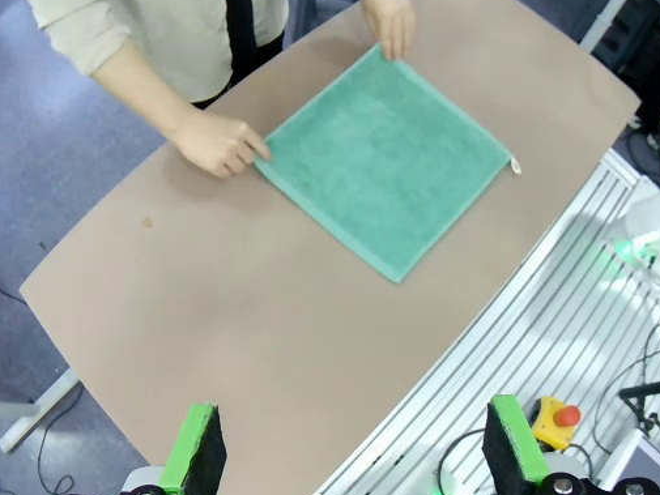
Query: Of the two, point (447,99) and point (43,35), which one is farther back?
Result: point (43,35)
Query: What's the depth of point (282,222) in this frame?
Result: approx. 0.768 meters
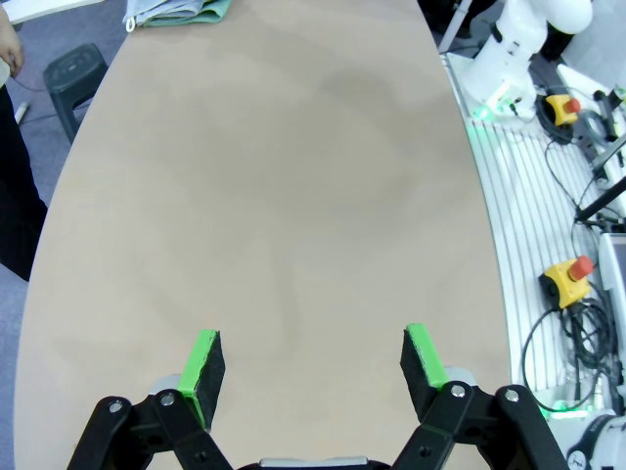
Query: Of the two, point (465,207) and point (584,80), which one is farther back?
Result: point (584,80)
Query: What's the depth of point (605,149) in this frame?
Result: approx. 0.709 meters
